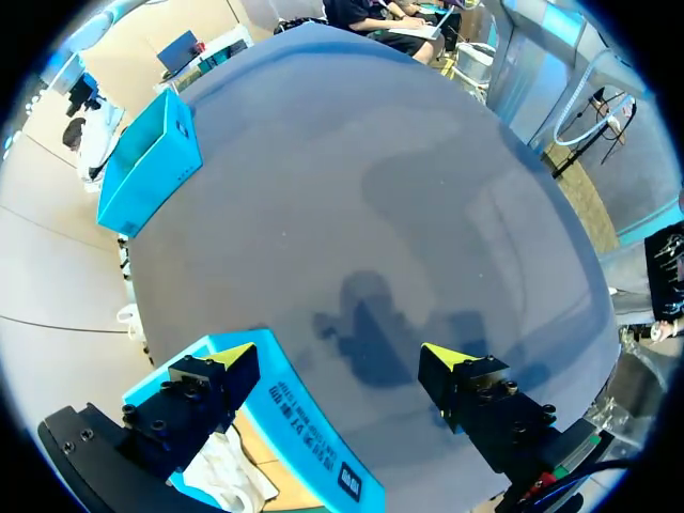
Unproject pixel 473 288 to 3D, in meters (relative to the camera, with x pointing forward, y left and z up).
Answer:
(0.295, -0.200, -0.040)

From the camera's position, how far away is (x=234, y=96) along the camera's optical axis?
0.48 m

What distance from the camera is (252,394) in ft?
0.63

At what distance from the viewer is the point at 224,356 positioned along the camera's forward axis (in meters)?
0.09

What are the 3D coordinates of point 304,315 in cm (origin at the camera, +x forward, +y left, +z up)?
(32.4, 5.3, -8.0)

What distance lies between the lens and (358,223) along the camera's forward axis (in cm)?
34.1

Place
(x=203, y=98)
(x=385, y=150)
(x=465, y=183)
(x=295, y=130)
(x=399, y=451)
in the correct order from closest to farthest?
(x=399, y=451) → (x=465, y=183) → (x=385, y=150) → (x=295, y=130) → (x=203, y=98)

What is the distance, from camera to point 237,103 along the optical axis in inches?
18.51

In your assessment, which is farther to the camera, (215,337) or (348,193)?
(348,193)

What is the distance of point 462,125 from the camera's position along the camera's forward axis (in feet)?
1.16

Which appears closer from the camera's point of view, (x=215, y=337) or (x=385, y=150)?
(x=215, y=337)

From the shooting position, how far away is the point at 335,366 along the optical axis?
0.30 meters

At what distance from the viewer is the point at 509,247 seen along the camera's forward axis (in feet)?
0.97

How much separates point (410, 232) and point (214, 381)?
315 mm

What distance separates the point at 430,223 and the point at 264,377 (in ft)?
1.03

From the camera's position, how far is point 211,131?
457 mm

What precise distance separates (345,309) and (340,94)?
45.9 cm

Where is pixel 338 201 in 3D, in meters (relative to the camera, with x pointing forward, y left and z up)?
(0.354, 0.003, 0.096)

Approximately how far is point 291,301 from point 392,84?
0.52 m

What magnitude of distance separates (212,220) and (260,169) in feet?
0.45

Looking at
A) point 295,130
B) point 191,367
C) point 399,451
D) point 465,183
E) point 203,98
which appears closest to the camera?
point 191,367

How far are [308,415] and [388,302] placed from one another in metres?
0.20

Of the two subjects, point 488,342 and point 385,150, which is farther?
point 385,150
